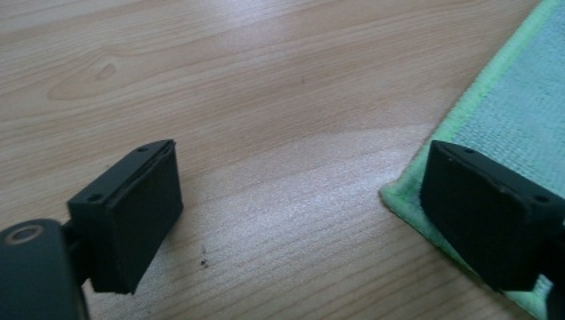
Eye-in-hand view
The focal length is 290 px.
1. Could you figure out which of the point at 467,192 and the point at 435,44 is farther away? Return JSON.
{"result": "point at 435,44"}
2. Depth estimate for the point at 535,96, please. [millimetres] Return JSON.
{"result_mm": 117}
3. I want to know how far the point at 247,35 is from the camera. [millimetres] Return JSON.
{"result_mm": 133}
